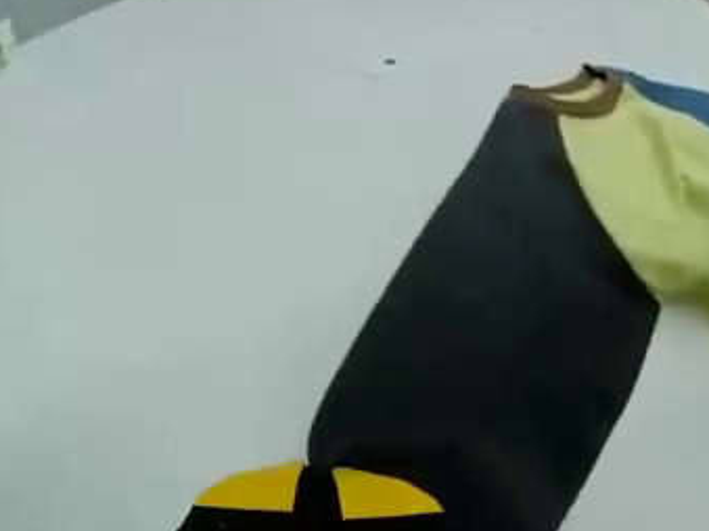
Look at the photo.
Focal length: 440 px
The surface at <674, 270> nearer to the lens than the surface at <469, 99>? Return a boolean.
True
I'm trying to tell which is farther from the camera, the surface at <80, 454> or the brown collar at <572, 88>. Tell me briefly.
That's the brown collar at <572, 88>.
Which is closer to where the photo was taken from, the surface at <634, 113> or the surface at <678, 205>? Tell me briefly.
That's the surface at <678, 205>.
From where the camera stands, is the surface at <189, 93> or the surface at <523, 222> closer? Tell me briefly.
Going with the surface at <523, 222>.
Now find how far the surface at <674, 270> is from the brown collar at <572, 88>. Tell me briefly.
Somewhere around 209 mm.
